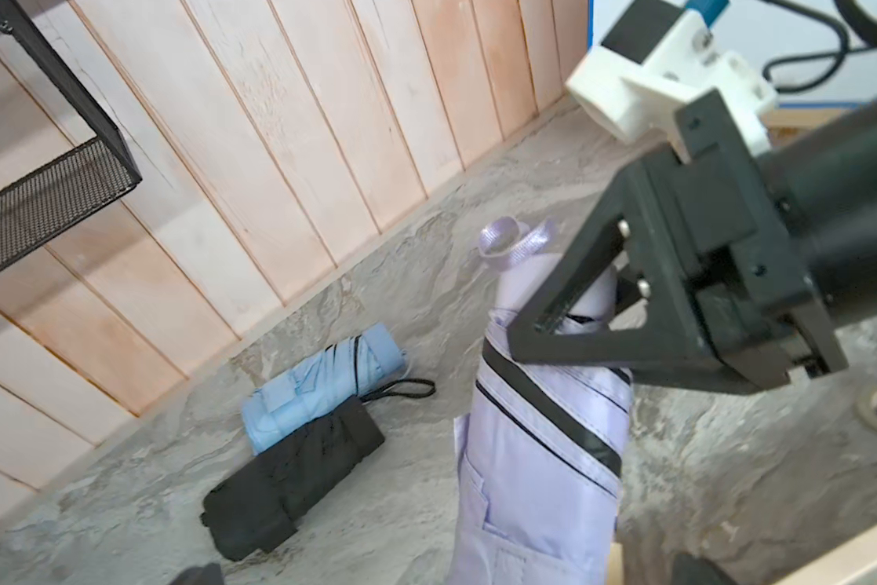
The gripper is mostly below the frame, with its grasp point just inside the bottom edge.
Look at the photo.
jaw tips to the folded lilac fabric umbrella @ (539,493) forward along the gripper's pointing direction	0.073m.
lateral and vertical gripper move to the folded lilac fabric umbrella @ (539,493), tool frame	Right by 0.033m; down by 0.058m.
